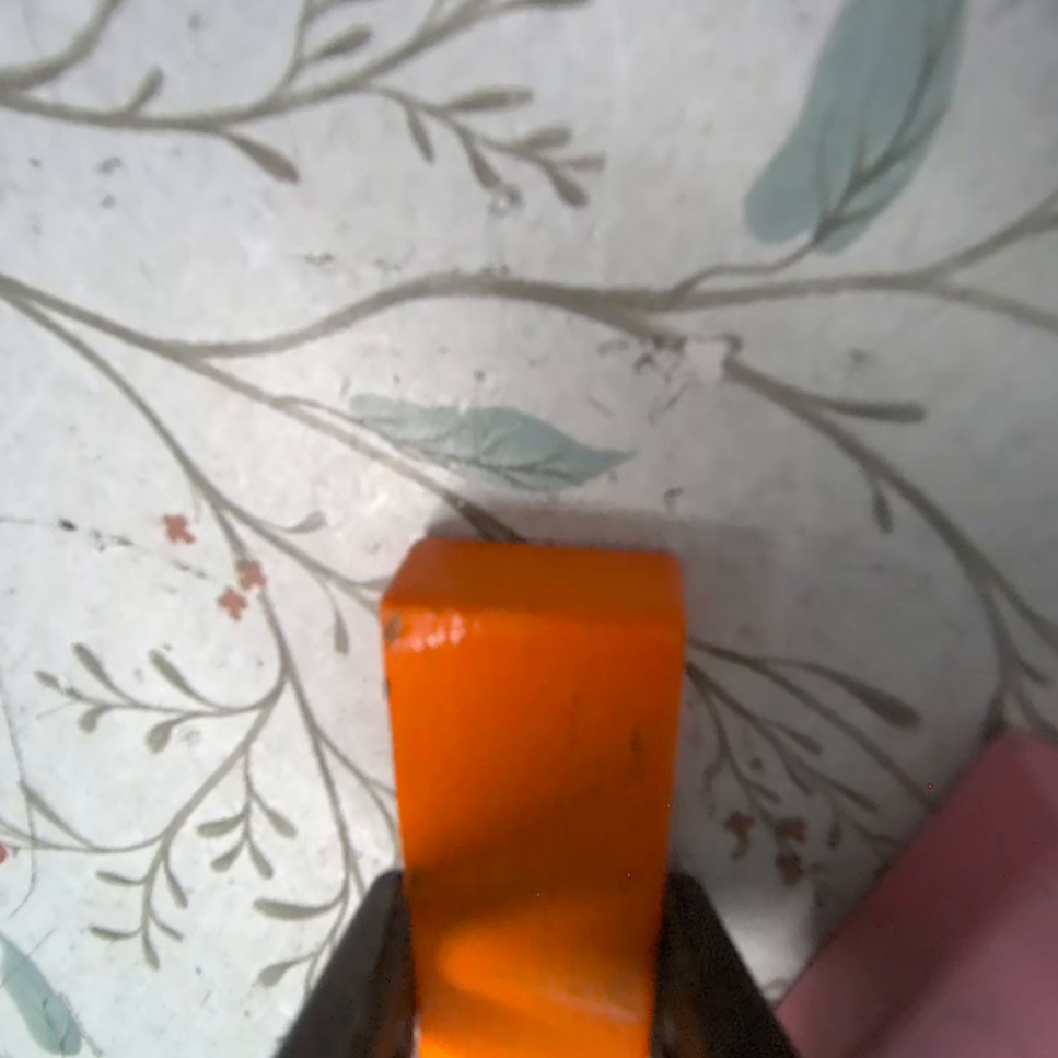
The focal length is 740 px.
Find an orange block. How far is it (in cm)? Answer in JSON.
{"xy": [535, 638], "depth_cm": 6.9}
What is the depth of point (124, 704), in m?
0.098
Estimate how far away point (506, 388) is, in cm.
7.4
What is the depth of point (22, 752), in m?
0.105
